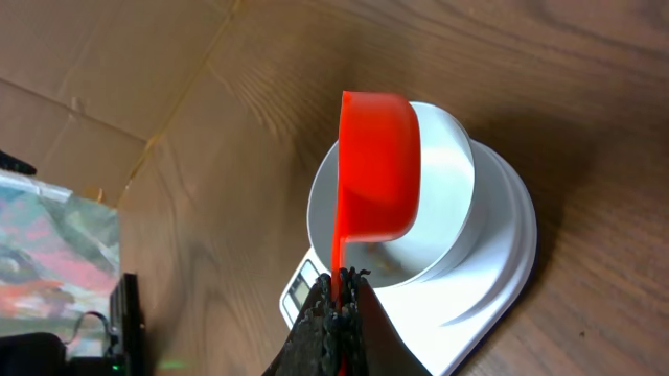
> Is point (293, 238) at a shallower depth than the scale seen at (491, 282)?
nope
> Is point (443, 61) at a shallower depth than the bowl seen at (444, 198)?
nope
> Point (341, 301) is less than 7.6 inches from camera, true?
yep
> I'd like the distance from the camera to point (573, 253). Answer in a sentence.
The distance between the lens and point (573, 253) is 20.2 centimetres.
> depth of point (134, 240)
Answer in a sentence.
In this image, the depth of point (134, 240) is roughly 72.2 centimetres.
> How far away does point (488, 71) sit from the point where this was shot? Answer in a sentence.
From the lens, point (488, 71) is about 28.7 centimetres away.
